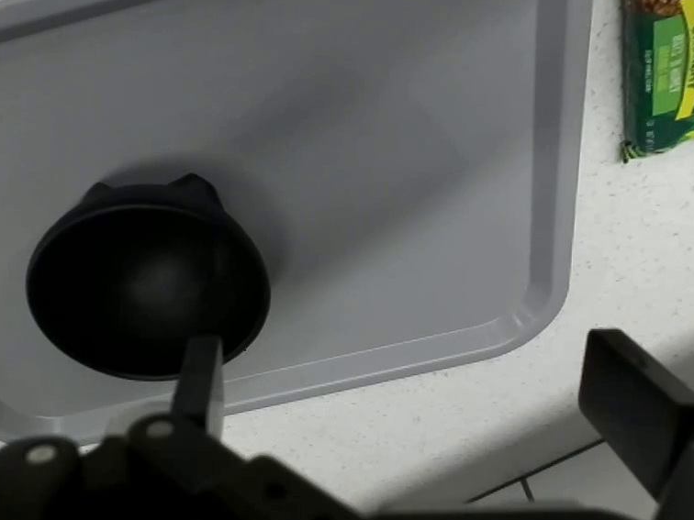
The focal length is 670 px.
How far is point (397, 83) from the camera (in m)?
0.344
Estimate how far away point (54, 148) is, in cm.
35.1
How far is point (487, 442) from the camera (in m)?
0.565
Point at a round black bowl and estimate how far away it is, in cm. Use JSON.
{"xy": [146, 276], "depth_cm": 35.9}
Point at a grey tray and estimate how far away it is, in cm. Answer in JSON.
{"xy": [358, 88], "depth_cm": 34.4}
